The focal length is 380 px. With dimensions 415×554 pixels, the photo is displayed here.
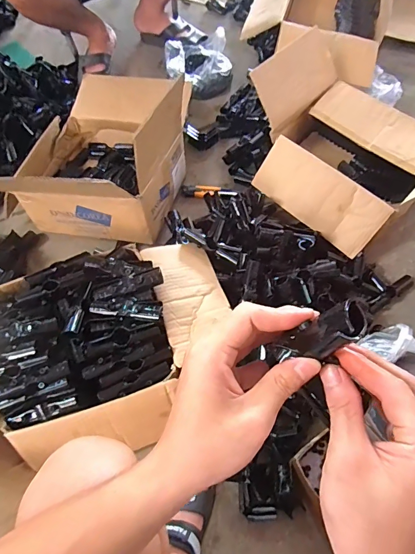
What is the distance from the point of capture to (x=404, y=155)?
922 mm

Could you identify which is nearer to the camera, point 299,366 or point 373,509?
point 373,509

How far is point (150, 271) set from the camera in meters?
0.733

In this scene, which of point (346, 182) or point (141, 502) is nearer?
point (141, 502)

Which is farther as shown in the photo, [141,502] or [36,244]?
[36,244]

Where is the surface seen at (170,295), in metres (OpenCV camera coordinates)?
(-0.072, 0.039, 0.747)

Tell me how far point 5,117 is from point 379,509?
114.0 cm

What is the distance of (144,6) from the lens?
1293 millimetres

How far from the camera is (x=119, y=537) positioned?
24.3 cm

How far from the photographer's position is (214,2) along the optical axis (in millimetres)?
1440

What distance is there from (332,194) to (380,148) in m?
0.190

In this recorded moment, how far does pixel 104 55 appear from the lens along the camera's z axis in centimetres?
124.1

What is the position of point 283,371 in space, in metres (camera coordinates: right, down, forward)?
(0.052, 0.065, 0.254)

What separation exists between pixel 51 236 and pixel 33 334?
1.376 ft

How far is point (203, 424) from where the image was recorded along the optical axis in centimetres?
23.6

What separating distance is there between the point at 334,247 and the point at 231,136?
0.469 meters

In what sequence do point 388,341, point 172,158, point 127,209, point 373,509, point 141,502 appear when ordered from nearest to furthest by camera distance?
point 373,509 < point 141,502 < point 388,341 < point 127,209 < point 172,158

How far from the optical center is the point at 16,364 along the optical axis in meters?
0.641

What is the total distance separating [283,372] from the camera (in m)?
0.254

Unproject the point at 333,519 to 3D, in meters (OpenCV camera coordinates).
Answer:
(0.076, 0.148, 0.220)

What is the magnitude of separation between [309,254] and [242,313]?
0.623 meters

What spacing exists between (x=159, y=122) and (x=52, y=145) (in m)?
0.348

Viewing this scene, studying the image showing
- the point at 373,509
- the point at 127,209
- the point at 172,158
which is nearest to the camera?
the point at 373,509
